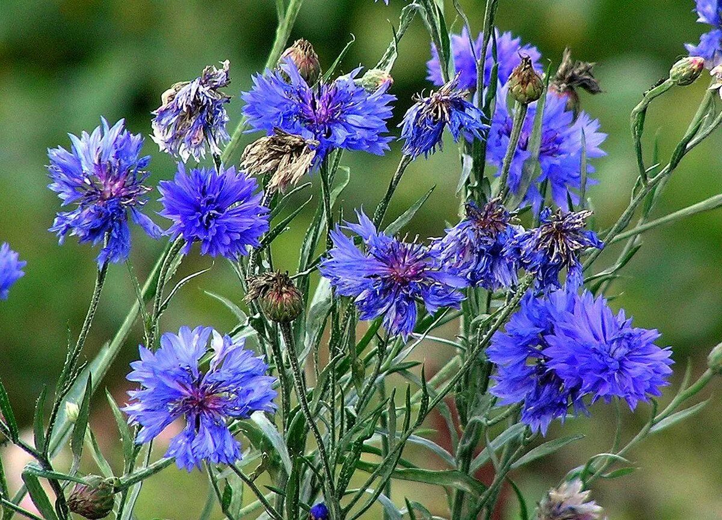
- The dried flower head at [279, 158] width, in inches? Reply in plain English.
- Measured across, the dried flower head at [279, 158] comes to 0.8 inches.
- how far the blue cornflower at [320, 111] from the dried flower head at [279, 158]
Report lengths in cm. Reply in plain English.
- Measured point to point, the blue cornflower at [320, 111] and the dried flower head at [279, 158] are 2.1 centimetres apart.
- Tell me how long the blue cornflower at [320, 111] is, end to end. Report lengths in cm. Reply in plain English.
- The longest measurement of the blue cornflower at [320, 111] is around 4.1 centimetres.
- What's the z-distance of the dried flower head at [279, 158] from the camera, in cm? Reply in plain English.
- The dried flower head at [279, 158] appears at a camera distance of 40.2 centimetres.
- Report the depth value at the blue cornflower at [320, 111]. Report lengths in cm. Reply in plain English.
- The blue cornflower at [320, 111] lies at roughly 41.4 centimetres from the camera.
